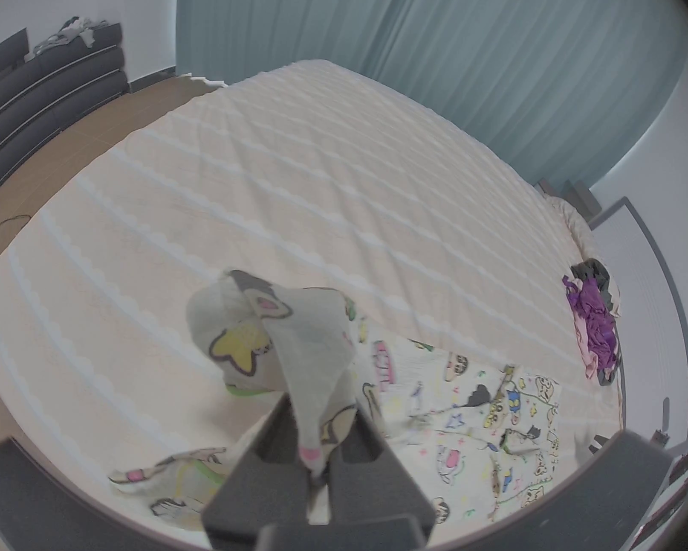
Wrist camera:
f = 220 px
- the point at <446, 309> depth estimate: 31 cm
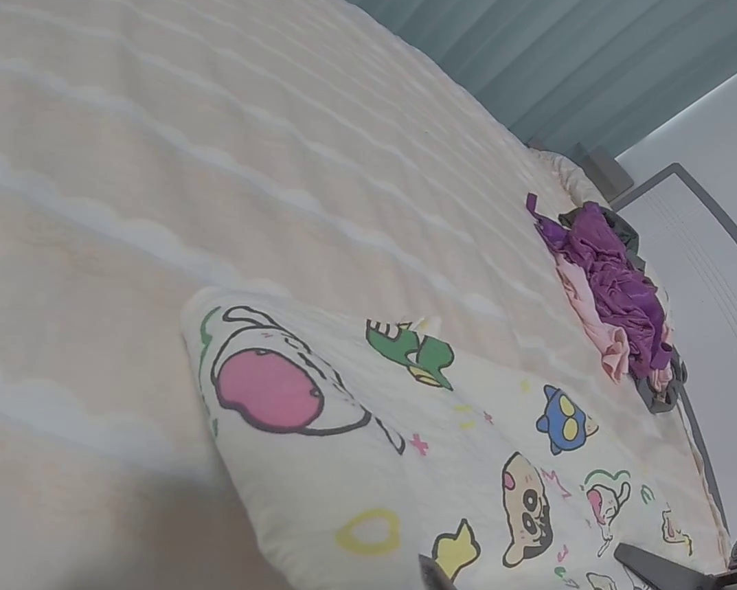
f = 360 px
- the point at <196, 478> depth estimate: 9 cm
